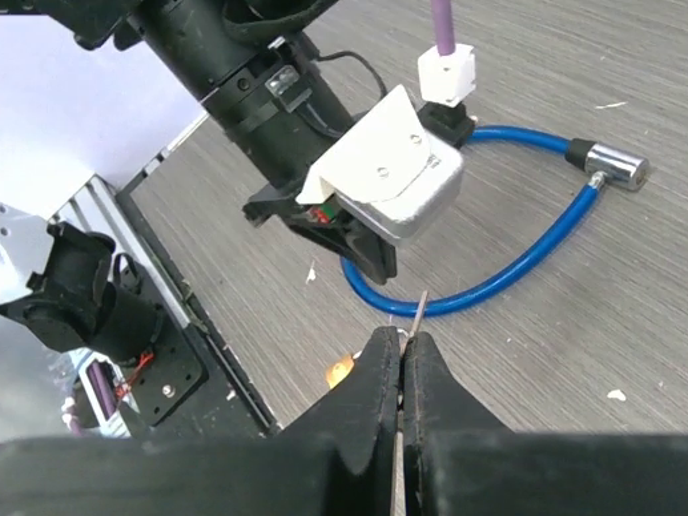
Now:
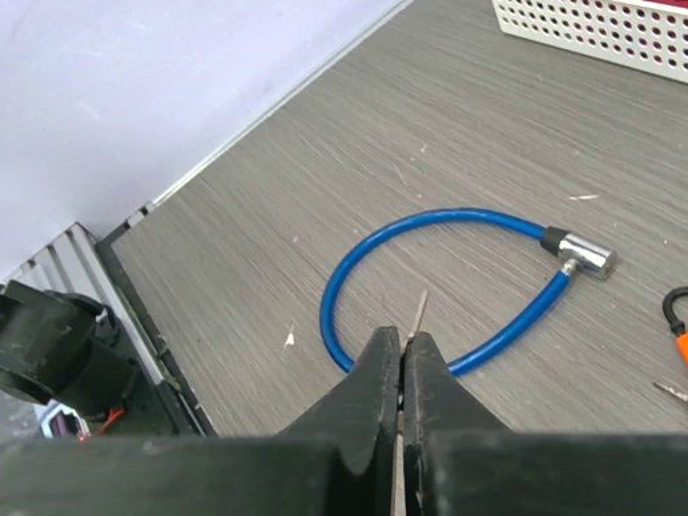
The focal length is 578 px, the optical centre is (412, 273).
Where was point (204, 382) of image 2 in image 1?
[229, 323]
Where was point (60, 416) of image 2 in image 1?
[95, 364]
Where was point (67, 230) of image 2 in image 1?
[87, 183]
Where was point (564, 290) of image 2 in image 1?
[593, 205]
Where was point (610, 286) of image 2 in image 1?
[641, 197]
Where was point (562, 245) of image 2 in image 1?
[588, 157]
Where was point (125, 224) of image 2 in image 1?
[143, 172]
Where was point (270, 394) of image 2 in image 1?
[295, 330]
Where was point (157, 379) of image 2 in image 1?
[184, 323]
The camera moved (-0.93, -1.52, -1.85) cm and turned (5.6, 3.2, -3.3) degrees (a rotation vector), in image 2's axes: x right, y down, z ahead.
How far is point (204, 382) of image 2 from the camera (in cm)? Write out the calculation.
Same point in image 1: (229, 323)
Lens distortion: small
Without the rotation = (229, 323) rotated by (-5.6, -3.2, 3.3) degrees = (186, 370)
Shift in x = 186 - 204 = -18 px
Pixels from centre = 186 - 412 = -226 px
Depth = (focal length * move right - pixels from centre * move ahead) / shift = (578 * (-0.93) - (-226) * (-1.85)) / (-18) = (-537.54 - 418.1) / (-18) = -955.64 / (-18) = 53.1 cm
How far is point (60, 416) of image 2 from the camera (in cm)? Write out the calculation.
Same point in image 1: (95, 364)
Lens distortion: small
Without the rotation = (95, 364) rotated by (-5.6, -3.2, 3.3) degrees = (38, 407)
Shift in x = 38 - 60 = -22 px
Pixels from centre = 38 - 412 = -374 px
Depth = (focal length * move right - pixels from centre * move ahead) / shift = (578 * (-0.93) - (-374) * (-1.85)) / (-22) = (-537.54 - 691.9) / (-22) = -1229.44 / (-22) = 55.9 cm
